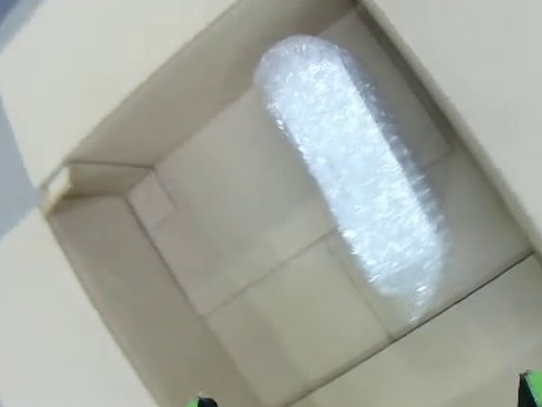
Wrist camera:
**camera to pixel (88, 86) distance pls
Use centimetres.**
33.3 centimeters

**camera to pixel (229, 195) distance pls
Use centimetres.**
41.4 centimeters

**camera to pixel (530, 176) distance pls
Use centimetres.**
24.5 centimeters

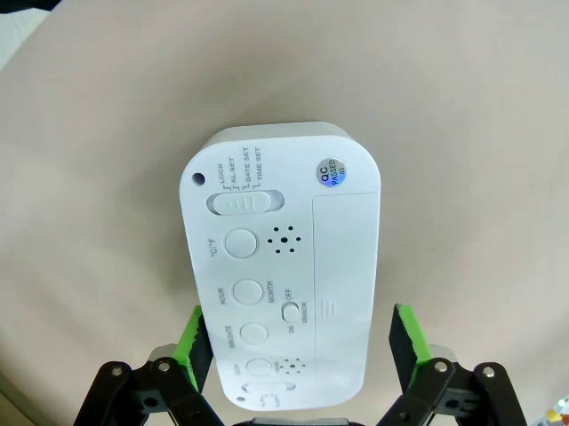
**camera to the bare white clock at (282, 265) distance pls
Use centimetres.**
11.6 centimeters

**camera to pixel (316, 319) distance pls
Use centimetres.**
12.6 centimeters

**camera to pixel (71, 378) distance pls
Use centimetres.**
20.6 centimeters

